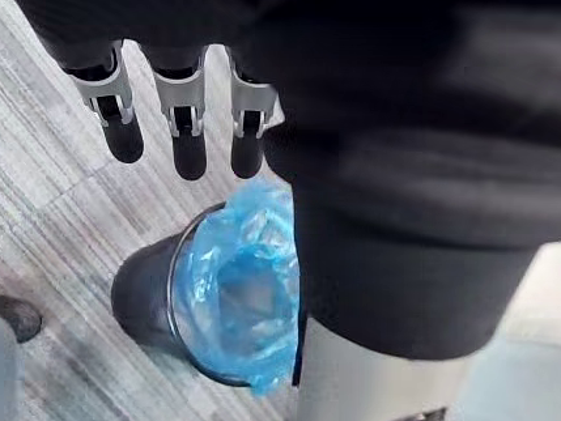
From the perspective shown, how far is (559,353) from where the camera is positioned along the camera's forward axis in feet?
1.90

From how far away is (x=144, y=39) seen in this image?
9.0 cm

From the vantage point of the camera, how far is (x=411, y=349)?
0.07 metres

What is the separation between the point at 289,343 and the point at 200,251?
0.14 metres

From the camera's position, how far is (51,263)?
0.58 meters

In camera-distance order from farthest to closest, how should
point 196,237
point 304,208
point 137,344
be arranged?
point 137,344, point 196,237, point 304,208

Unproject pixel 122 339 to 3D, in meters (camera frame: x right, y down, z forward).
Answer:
(-0.256, 0.208, 0.621)

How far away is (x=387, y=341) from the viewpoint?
7.2cm

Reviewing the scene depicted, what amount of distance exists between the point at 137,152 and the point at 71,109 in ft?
1.78

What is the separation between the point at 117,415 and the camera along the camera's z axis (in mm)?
600

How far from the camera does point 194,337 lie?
1.437 ft

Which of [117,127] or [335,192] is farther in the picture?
[117,127]

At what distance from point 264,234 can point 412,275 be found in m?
0.38

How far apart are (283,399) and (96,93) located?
78.4 cm

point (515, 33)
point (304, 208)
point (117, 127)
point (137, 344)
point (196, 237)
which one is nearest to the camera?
point (515, 33)

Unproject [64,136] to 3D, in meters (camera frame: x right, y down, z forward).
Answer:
(-0.337, -0.114, 0.611)

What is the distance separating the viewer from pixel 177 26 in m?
0.08

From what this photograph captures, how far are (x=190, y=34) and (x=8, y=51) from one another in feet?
2.14

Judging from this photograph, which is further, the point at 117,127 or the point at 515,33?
the point at 117,127

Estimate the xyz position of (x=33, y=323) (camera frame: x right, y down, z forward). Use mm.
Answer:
(-343, 157, 532)

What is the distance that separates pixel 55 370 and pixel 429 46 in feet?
2.18

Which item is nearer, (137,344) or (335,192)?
(335,192)

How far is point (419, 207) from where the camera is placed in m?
0.06
